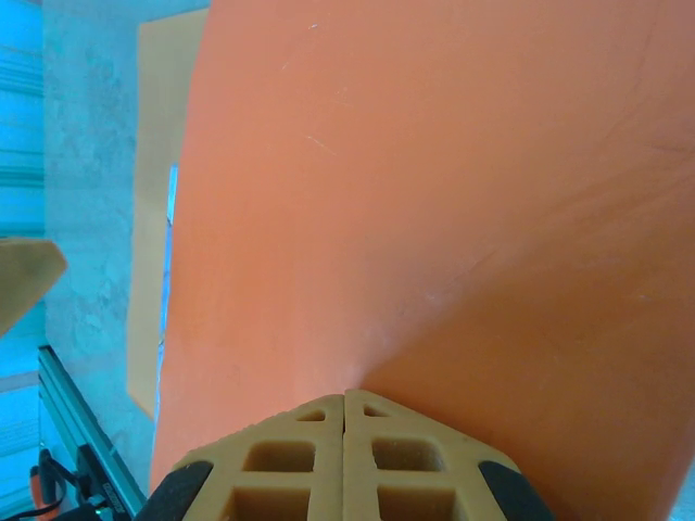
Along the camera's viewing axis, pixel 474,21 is 2.7 in out.
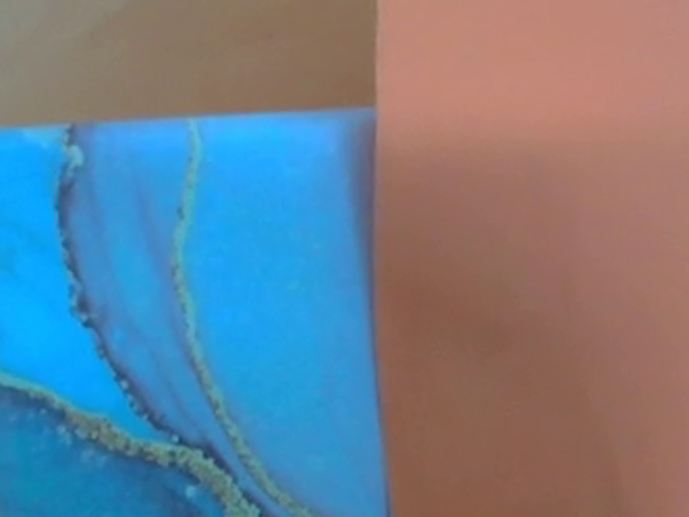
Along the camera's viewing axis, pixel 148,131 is 3.1 in out.
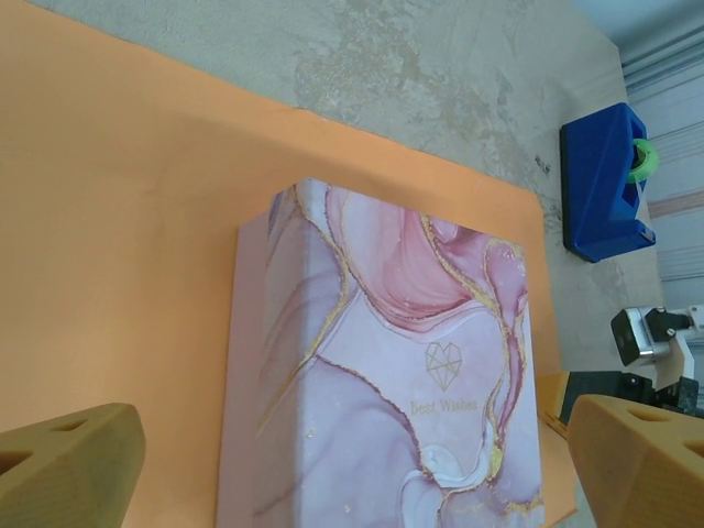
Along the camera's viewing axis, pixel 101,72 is 7.4 in out.
